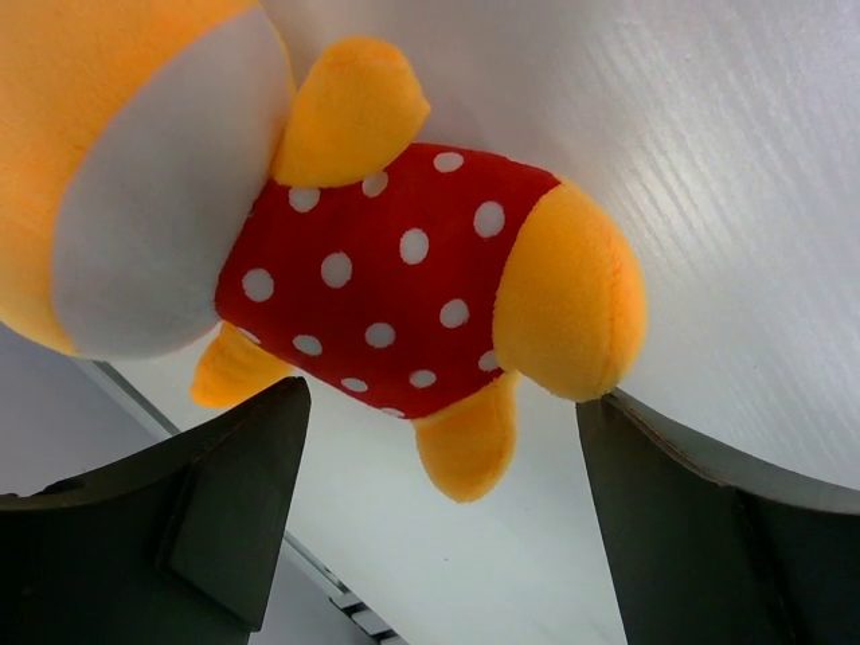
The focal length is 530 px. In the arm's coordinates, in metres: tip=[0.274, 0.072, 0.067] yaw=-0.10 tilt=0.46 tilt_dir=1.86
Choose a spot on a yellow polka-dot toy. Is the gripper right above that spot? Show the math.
Yellow polka-dot toy: at (397, 276)
Going straight down, the gripper lands at: (440, 390)
Error right in the picture ≈ -0.004 m
Error up in the picture ≈ 0.042 m
Picture right, in the arm's axes = (cos(yaw), sin(yaw)) = (cos(-0.10), sin(-0.10)) = (0.995, -0.100)
Picture up, in the arm's axes = (-sin(yaw), cos(yaw)) = (0.100, 0.995)
Move = error right × picture right + error up × picture up = -0.004 × (0.995, -0.100) + 0.042 × (0.100, 0.995) = (0.000, 0.042) m
New position = tip + move = (0.274, 0.072) + (0.000, 0.042) = (0.274, 0.114) m
Length of the move = √(0.000² + 0.042²) = 0.042 m
Lined up (within 0.02 m)? 0.042 ≥ 0.02, so no
